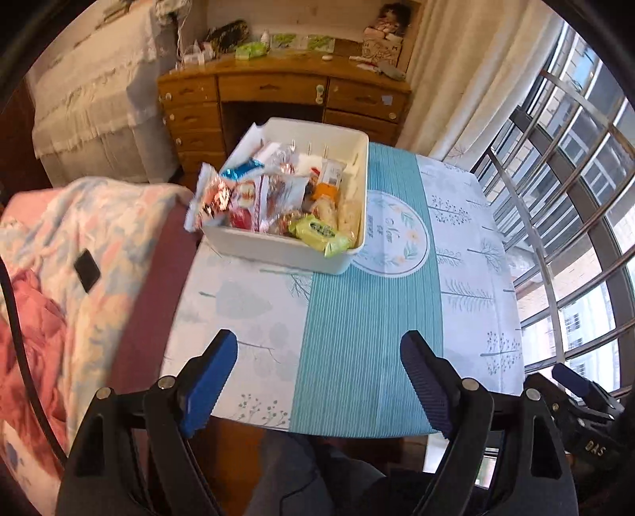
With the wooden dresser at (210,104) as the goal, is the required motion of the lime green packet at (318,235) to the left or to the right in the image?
Left
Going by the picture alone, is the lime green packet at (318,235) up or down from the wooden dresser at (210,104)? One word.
Down
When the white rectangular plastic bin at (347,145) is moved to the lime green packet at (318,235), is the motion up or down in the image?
Down
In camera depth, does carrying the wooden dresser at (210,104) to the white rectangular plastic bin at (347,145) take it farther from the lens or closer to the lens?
Closer
